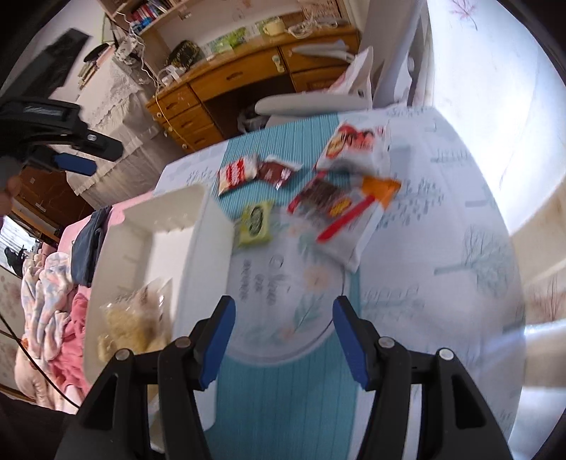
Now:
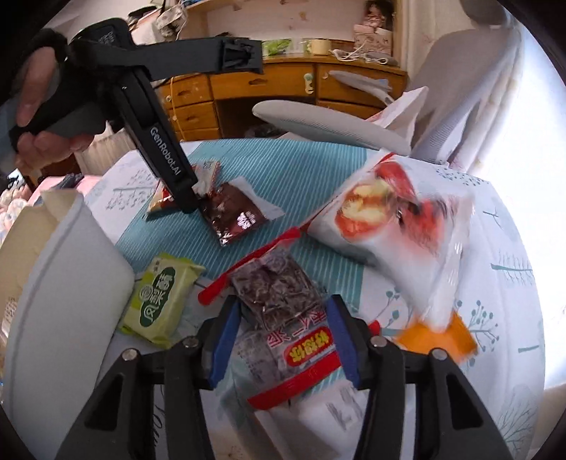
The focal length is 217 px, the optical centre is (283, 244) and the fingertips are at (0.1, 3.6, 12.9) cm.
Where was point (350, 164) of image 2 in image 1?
[329, 126]
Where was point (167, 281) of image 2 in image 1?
[259, 212]
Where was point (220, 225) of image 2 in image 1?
[273, 181]
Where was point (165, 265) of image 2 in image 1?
[253, 207]
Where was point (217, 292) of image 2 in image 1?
[295, 205]
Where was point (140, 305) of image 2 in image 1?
[247, 229]
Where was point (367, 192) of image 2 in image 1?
[336, 140]
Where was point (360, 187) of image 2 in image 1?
[333, 139]
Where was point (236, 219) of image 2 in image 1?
[280, 175]
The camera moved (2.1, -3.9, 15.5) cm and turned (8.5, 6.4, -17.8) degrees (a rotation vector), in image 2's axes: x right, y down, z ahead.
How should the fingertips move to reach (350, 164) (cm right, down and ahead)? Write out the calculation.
In image 1: (329, 126)
Lens distortion: too large to triangulate
Depth ≈ 22.0 cm
Right of the camera ≈ 7.3 cm
Down from the camera ≈ -8.8 cm
Offset = (right, down, depth) - fingertips = (7.3, -8.8, 22.0) - (0.1, 3.6, 12.9) = (7.2, -12.4, 9.1) cm
Between the fingers? no
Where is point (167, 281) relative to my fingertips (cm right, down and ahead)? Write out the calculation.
In image 1: (259, 212)
Lens distortion: too large to triangulate
Depth ≈ 12.8 cm
Right of the camera ≈ -7.7 cm
Down from the camera ≈ 2.5 cm
Offset = (right, down, depth) - fingertips = (-7.7, 2.5, 12.8) - (0.1, 3.6, 12.9) = (-7.8, -1.1, -0.1) cm
Between the fingers? no
